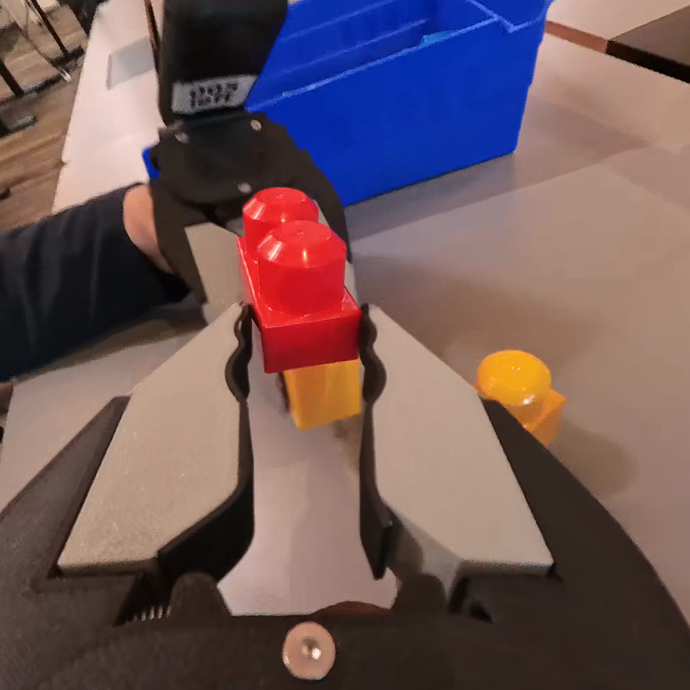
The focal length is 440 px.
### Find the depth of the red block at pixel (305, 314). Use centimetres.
12.9 cm

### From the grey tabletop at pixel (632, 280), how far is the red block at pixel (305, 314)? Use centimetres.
22.5 cm

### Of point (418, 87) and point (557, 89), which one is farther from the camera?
point (557, 89)

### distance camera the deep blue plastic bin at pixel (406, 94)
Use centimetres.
30.2 cm

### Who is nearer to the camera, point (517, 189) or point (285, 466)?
point (285, 466)

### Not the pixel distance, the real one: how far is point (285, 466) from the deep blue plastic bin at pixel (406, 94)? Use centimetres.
25.4 cm

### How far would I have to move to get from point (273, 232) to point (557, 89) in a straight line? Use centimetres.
40.4 cm

